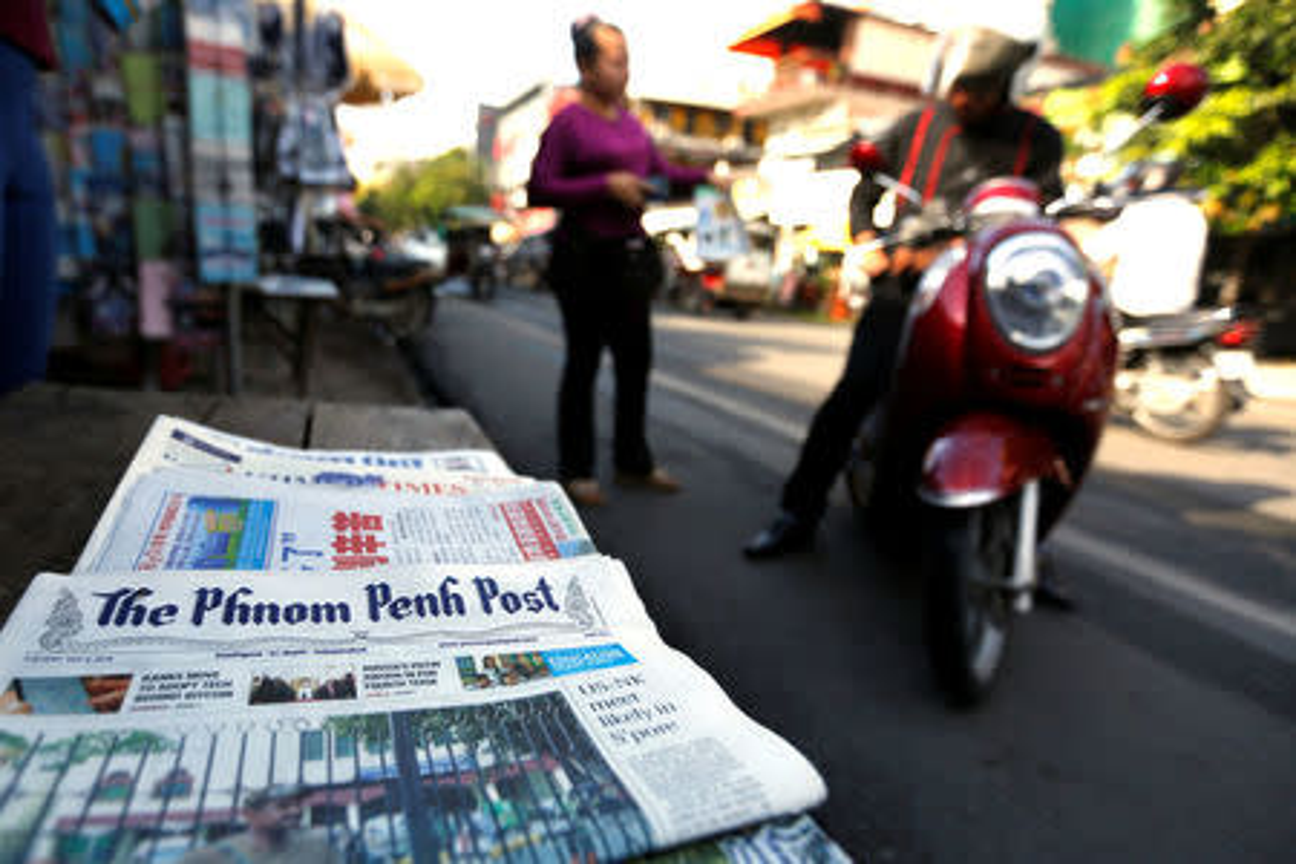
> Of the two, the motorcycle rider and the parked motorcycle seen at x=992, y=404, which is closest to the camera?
The parked motorcycle.
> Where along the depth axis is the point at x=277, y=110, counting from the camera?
3.53 m.
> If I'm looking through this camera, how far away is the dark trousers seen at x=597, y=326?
2.85 m.
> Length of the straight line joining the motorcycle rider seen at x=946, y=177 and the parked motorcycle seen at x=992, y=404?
0.85 m.
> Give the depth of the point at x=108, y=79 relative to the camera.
2.80 m.
